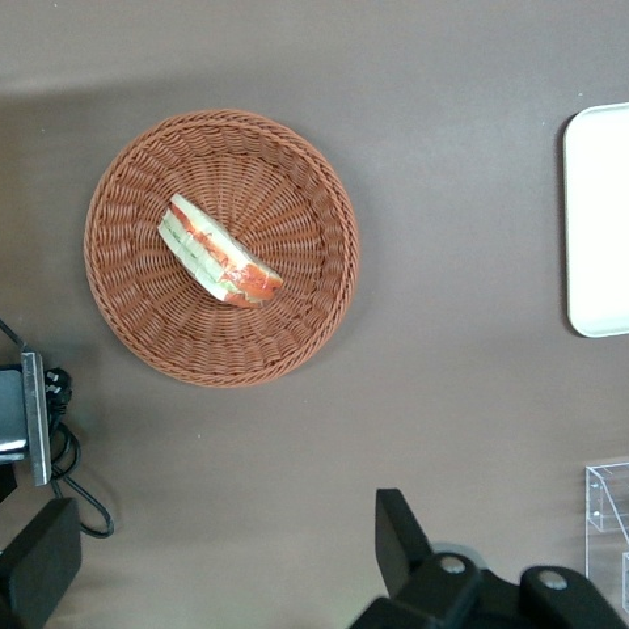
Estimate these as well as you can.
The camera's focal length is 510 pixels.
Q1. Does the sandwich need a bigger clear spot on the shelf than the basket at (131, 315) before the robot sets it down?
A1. no

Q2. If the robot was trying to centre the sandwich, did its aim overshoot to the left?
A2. no

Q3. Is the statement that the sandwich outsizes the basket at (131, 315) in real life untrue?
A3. yes

